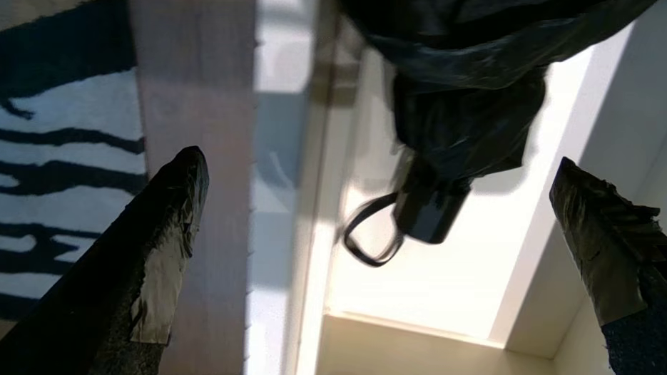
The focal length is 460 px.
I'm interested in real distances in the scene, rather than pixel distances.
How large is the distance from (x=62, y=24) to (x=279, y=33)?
1.833 feet

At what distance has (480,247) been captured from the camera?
31.4 centimetres

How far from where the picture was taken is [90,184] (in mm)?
682

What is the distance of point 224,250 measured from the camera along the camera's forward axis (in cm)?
71.8

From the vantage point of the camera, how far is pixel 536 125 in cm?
26.6

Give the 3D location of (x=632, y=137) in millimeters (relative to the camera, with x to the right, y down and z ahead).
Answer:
(170, -28, 258)

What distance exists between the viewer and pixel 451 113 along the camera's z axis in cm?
21.1

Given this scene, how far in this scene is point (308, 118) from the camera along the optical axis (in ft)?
0.554

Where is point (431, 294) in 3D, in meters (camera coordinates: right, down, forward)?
(0.073, 0.080, 0.342)

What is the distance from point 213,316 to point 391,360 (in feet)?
1.682

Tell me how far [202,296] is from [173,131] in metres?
0.292

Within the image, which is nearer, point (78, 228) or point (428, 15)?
point (428, 15)

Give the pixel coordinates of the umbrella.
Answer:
(451,46)

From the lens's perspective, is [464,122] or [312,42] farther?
[464,122]

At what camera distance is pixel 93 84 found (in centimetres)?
61.2

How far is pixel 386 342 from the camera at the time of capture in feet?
1.161

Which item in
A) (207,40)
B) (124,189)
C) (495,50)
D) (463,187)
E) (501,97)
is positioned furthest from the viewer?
(124,189)

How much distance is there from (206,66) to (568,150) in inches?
18.00
